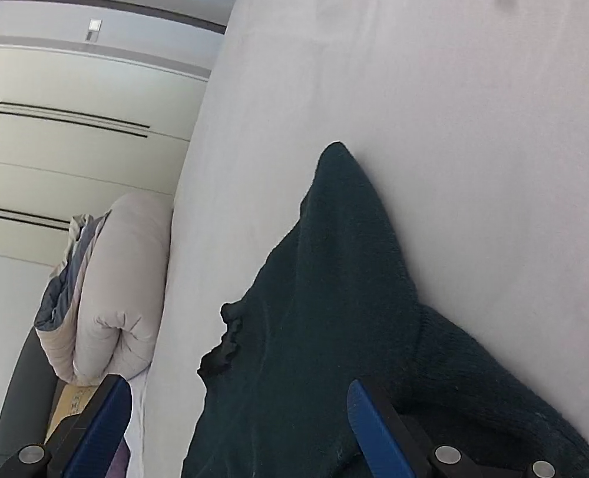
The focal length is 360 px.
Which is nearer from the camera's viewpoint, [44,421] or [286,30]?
[286,30]

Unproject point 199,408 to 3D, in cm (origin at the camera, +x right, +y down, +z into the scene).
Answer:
(-15.0, 27.6, 53.8)

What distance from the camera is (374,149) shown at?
10.29 inches

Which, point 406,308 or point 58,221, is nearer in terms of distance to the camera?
point 406,308

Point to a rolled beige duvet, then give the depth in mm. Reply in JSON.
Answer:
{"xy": [119, 295], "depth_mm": 1059}

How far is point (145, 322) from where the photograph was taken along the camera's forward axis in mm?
1081

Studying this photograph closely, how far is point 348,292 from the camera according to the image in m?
0.231

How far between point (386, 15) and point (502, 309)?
244mm

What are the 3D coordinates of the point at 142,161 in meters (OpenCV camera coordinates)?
(-0.952, -0.524, 2.177)

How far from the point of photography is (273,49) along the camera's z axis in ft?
1.797

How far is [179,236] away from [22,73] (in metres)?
1.794

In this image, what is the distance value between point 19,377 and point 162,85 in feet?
6.140

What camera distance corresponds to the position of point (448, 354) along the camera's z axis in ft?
0.504

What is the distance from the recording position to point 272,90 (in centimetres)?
51.2

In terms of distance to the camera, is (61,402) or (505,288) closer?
(505,288)

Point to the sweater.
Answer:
(308,377)

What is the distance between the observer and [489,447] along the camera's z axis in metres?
0.119

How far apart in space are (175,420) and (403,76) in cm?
75.2

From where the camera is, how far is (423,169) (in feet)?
0.691

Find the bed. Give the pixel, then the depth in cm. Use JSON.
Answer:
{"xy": [514, 112], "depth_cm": 14.9}
